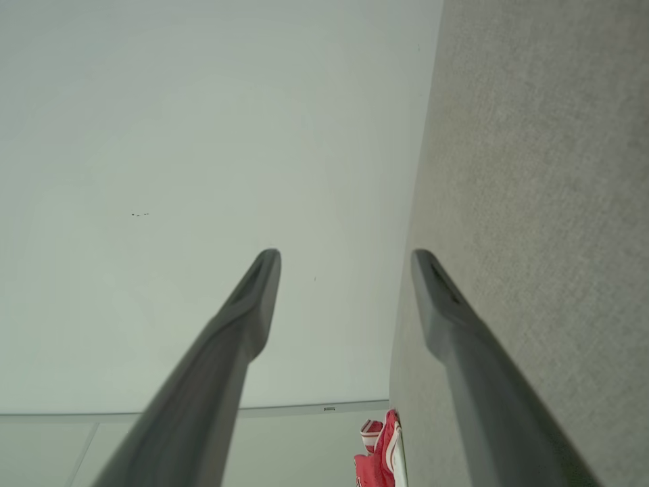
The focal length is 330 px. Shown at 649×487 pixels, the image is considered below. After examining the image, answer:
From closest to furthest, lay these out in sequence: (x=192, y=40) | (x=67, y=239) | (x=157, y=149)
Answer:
(x=192, y=40)
(x=157, y=149)
(x=67, y=239)

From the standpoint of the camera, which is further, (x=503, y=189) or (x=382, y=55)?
(x=382, y=55)

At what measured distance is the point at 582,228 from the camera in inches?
4.96

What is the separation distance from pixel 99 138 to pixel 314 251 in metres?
0.432

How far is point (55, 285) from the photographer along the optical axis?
0.741 m

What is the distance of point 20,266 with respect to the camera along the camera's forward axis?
708mm

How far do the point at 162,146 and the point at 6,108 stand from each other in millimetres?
242

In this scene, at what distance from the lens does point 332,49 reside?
0.502m

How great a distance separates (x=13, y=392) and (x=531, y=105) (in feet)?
4.559

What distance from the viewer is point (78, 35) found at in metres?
0.479

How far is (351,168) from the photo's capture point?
615 mm

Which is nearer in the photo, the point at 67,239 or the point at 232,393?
the point at 232,393

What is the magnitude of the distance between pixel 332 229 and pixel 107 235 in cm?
45.1

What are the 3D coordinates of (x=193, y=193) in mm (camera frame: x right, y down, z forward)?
(-245, -94, 632)

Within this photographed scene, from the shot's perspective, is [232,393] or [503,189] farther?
[503,189]

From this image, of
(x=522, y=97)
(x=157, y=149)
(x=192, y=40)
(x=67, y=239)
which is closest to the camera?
(x=522, y=97)

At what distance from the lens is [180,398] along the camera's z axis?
0.066m

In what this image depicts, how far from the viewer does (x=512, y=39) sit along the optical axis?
0.544 feet

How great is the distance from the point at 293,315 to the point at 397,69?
579 millimetres

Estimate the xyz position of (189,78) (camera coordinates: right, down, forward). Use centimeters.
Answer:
(-21.0, -25.7, 52.0)

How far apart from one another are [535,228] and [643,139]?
6.0 centimetres

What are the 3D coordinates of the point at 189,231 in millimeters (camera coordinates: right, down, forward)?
(-269, -24, 678)

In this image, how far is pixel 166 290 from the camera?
0.759 meters
